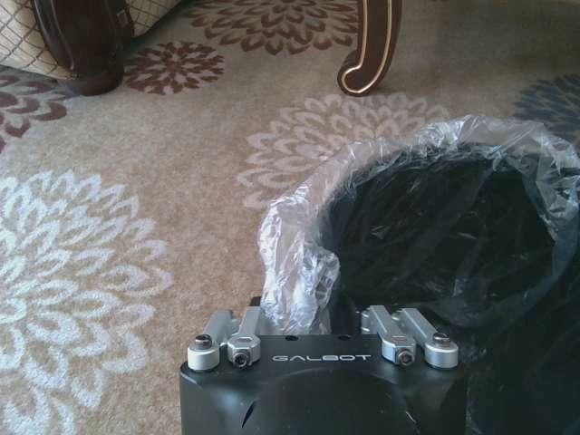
### So how far away from us is pixel 250,91 in this picture (inches)? No need to be exact. Spell it out.
Twenty-eight inches

### depth from camera for pixel 198,166
(in inches) No need to be exact. Spell it out.
Twenty-three inches

### Please determine whether pixel 169,269 is closer to the camera than pixel 205,99. Reply YES or NO.
YES

